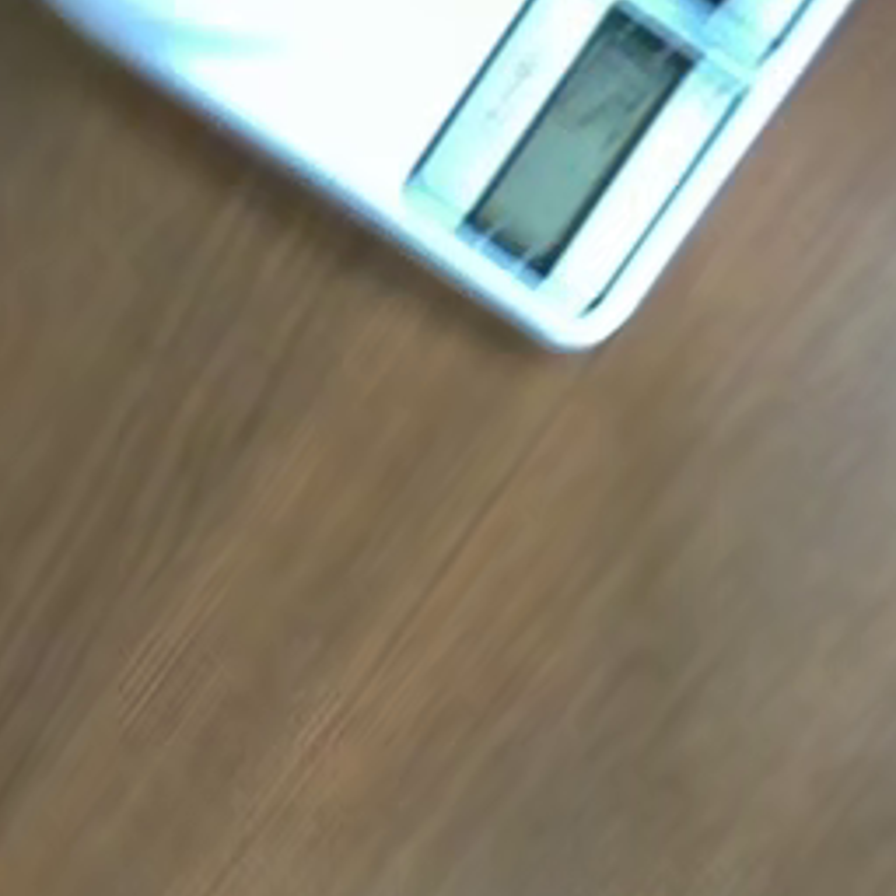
How far should the scale at (519, 103) move left/right, up/down and forward/back, in the camera's frame, to reach where the display at (628, 71) is?
right by 1.0 inches, up by 0.3 inches, back by 0.0 inches

Fingers open to 0.4 inches. Is the display narrow enough for them?
nope

